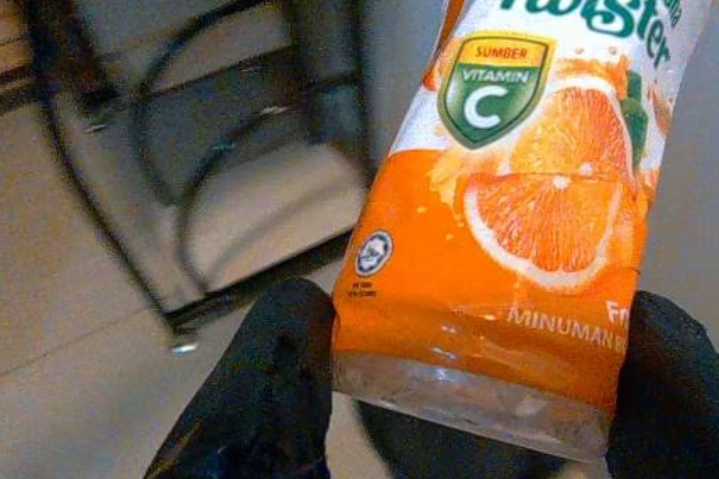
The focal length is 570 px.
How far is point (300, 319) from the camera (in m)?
0.085
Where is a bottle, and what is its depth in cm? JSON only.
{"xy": [485, 289], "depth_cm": 8.3}
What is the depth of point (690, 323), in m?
0.082
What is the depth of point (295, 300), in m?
0.090
